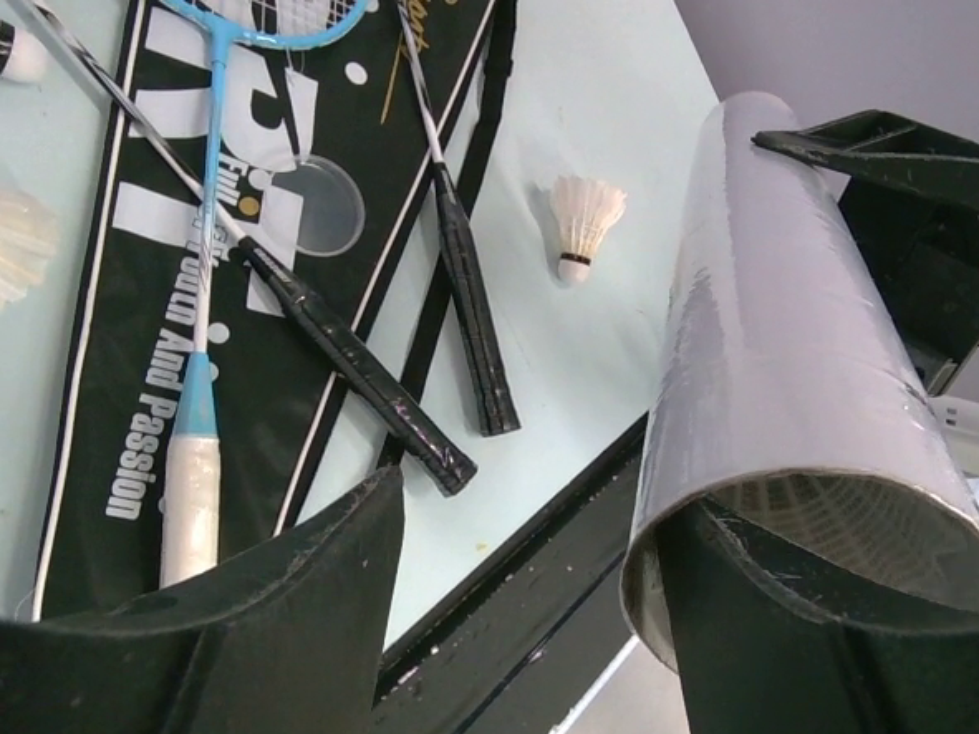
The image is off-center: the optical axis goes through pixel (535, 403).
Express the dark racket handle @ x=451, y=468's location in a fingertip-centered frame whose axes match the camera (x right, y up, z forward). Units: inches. (-2.1, -1.0, 11.2)
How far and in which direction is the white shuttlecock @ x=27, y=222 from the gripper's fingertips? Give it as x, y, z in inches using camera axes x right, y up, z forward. (-10.3, 4.3, 7.1)
